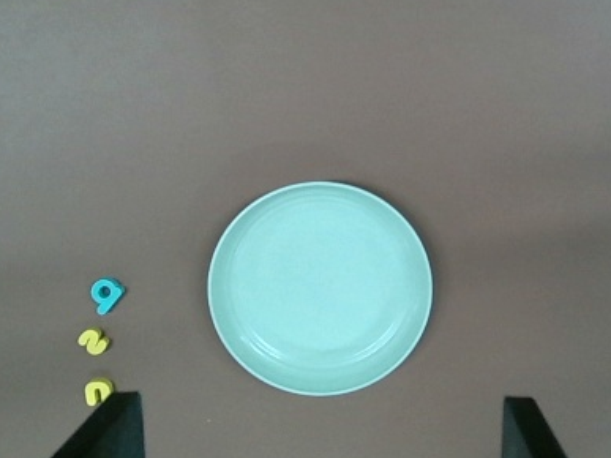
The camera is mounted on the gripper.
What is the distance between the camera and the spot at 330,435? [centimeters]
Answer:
60.9 cm
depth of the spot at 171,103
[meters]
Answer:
0.543 m
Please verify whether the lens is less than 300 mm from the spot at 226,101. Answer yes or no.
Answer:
No
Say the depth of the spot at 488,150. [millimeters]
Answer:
529 mm
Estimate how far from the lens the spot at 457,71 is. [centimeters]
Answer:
51.5 cm
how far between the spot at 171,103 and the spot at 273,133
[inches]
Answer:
3.7 in
